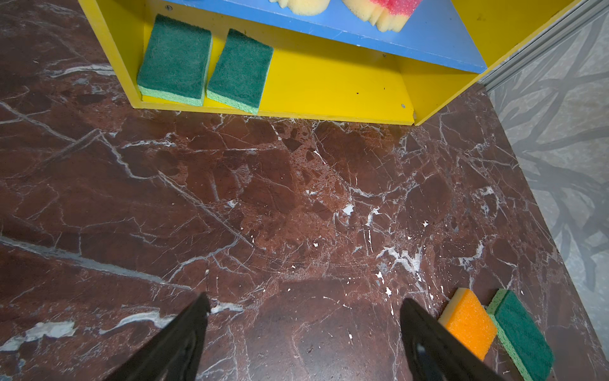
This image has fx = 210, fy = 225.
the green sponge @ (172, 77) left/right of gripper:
Left
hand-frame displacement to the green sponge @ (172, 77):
Left 16.1 centimeters; up 8.5 centimeters; forward 24.0 centimeters
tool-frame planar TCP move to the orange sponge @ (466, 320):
Right 24.6 centimeters; down 21.9 centimeters
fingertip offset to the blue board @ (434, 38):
Right 19.3 centimeters; up 13.1 centimeters; forward 30.1 centimeters
